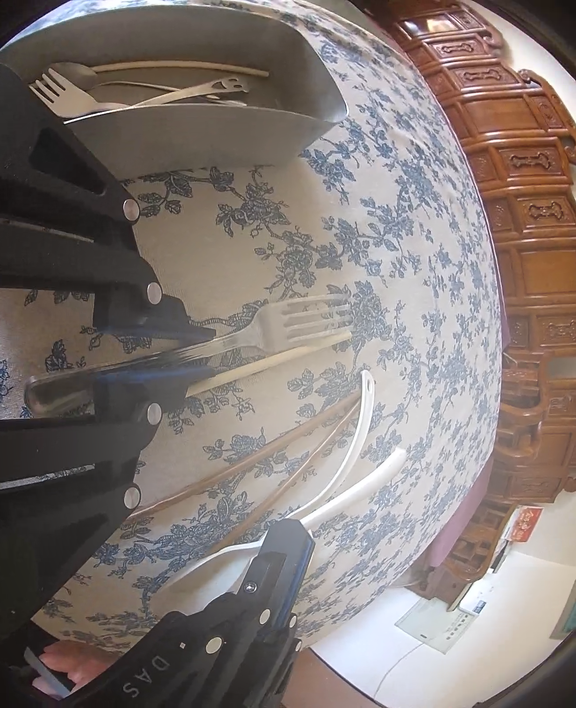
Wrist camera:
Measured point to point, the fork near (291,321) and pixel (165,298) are 79 mm apart.
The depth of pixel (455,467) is 328 mm.
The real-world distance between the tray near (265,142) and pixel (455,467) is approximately 460 mm.
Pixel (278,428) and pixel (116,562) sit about 137 mm from each other.
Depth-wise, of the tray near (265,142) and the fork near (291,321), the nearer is the tray.
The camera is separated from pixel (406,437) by 231 mm.
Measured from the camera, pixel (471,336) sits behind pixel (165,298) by 221 mm.
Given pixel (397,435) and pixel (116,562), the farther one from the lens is pixel (397,435).
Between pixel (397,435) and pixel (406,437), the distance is 18 mm.
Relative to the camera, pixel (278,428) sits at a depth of 157 mm.
